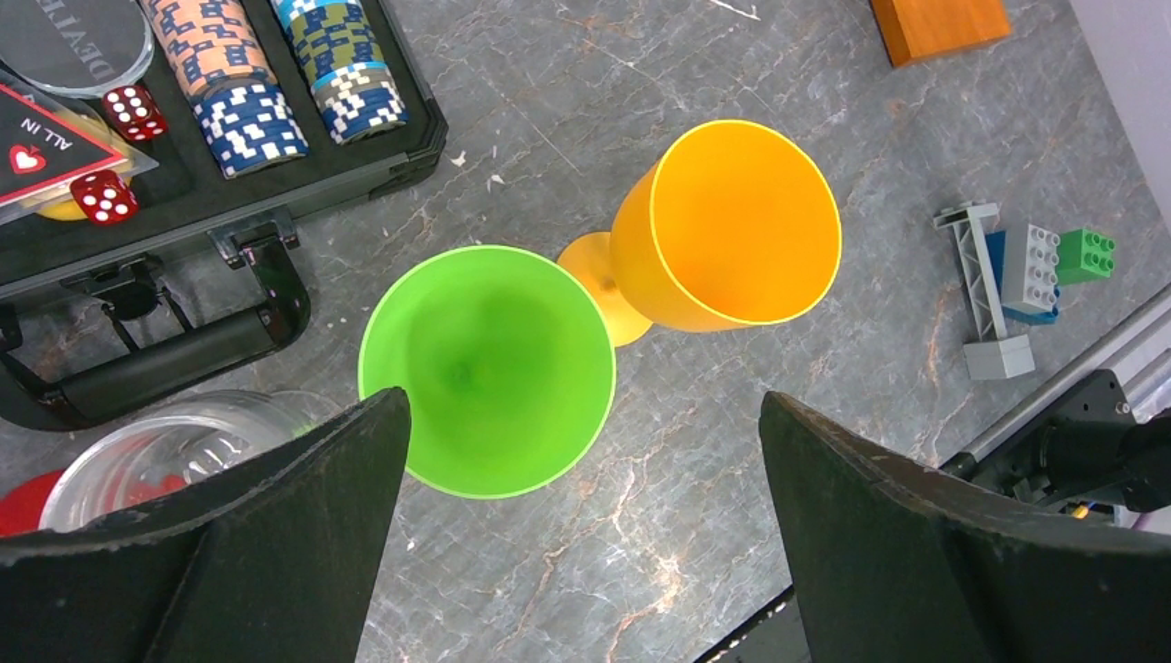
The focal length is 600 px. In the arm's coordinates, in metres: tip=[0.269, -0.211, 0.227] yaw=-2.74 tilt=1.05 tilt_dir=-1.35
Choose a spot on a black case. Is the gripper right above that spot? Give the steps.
Black case: pixel (95, 261)
Going straight down, the gripper lands at: (482, 412)
Offset right in the image ≈ -0.174 m
Offset up in the image ≈ 0.065 m
Image right, in the arm's axes = (cos(yaw), sin(yaw)) = (cos(-2.74), sin(-2.74)) = (-0.920, -0.391)
Image up, in the arm's axes = (-sin(yaw), cos(yaw)) = (0.391, -0.920)
Move = offset right · image right + offset up · image up = -0.174 · (-0.920, -0.391) + 0.065 · (0.391, -0.920) = (0.185, 0.008) m
Target = tip + move = (0.269, -0.211) + (0.185, 0.008) = (0.454, -0.203) m
Length of the move = √(0.185² + 0.008²) = 0.185 m
Lined up (within 0.02 m)? 0.185 ≥ 0.02, so no
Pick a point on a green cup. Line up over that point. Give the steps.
Green cup: pixel (485, 337)
Going straight down, the gripper lands at: (482, 412)
Offset right in the image ≈ -0.010 m
Offset up in the image ≈ 0.033 m
Image right, in the arm's axes = (cos(yaw), sin(yaw)) = (cos(-2.74), sin(-2.74)) = (-0.920, -0.391)
Image up, in the arm's axes = (-sin(yaw), cos(yaw)) = (0.391, -0.920)
Move = offset right · image right + offset up · image up = -0.010 · (-0.920, -0.391) + 0.033 · (0.391, -0.920) = (0.022, -0.026) m
Target = tip + move = (0.269, -0.211) + (0.022, -0.026) = (0.291, -0.237) m
Length of the move = √(0.022² + (-0.026)²) = 0.034 m
Already lined up (within 0.02 m)? 0.034 ≥ 0.02, so no
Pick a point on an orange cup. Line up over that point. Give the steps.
Orange cup: pixel (717, 258)
Going straight down, the gripper lands at: (482, 412)
Offset right in the image ≈ 0.105 m
Offset up in the image ≈ 0.076 m
Image right, in the arm's axes = (cos(yaw), sin(yaw)) = (cos(-2.74), sin(-2.74)) = (-0.920, -0.391)
Image up, in the arm's axes = (-sin(yaw), cos(yaw)) = (0.391, -0.920)
Move = offset right · image right + offset up · image up = 0.105 · (-0.920, -0.391) + 0.076 · (0.391, -0.920) = (-0.067, -0.111) m
Target = tip + move = (0.269, -0.211) + (-0.067, -0.111) = (0.202, -0.322) m
Length of the move = √((-0.067)² + (-0.111)²) = 0.130 m
Already lined up (within 0.02 m)? 0.130 ≥ 0.02, so no
